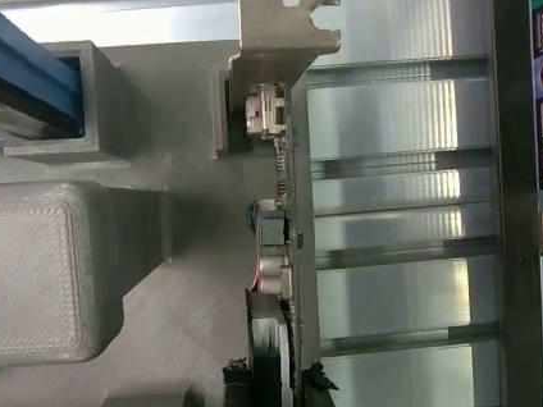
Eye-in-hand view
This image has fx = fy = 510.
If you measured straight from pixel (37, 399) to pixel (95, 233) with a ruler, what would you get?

My estimate is 6.7 inches.

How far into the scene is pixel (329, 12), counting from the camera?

Close to 8.8 inches.

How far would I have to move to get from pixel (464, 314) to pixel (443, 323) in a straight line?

0.4 inches

